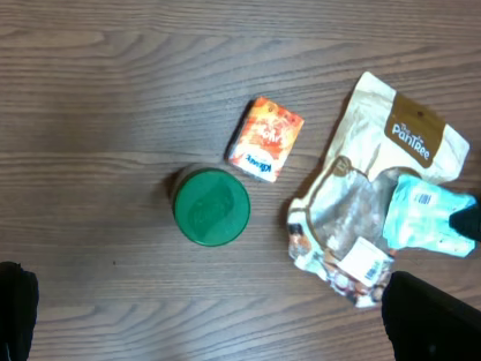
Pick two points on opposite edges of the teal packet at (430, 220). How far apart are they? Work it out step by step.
Actual span ≈ 7.2 cm
Endpoints: (427, 249), (435, 186)
Span in pixels = √((435 − 427)² + (249 − 186)²) = 64 px
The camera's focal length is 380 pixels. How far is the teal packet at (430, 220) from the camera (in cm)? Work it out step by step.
Distance = focal length × actual span ÷ span in pixels = 380 × 7.2 ÷ 64 = 42.8 cm
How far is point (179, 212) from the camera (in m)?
0.314
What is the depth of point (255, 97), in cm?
40.3
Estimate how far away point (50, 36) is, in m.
0.374
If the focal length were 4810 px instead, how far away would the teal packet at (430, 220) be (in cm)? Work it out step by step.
Distance = focal length × actual span ÷ span in pixels = 4810 × 7.2 ÷ 64 = 541.1 cm
